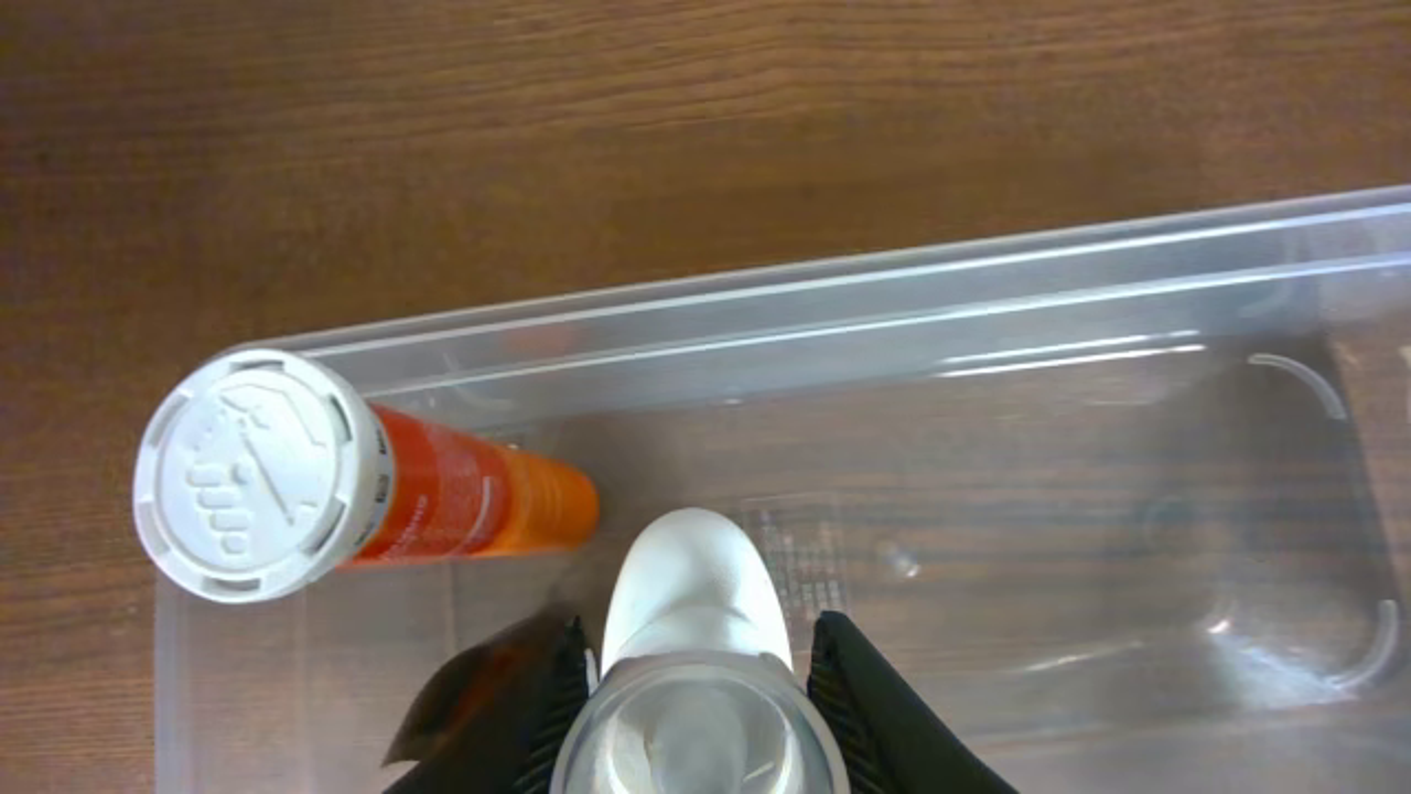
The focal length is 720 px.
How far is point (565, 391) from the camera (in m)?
0.239
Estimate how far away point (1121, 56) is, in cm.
24.6
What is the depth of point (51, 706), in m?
0.236
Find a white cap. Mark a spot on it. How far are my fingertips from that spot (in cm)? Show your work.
Where the fingertips would meet: at (700, 652), depth ≈ 9.5 cm
White cap: at (256, 514), depth ≈ 9.4 cm
Forward = object depth - fingertip depth = 9.4 - 9.5 = -0.1 cm
Right of the fingertips ≈ -5.8 cm
Down from the fingertips ≈ -1.8 cm
Straight-line distance = √(forward² + right² + down²) = √((-0.1)² + (-5.8)² + (-1.8)²) = 6.1 cm
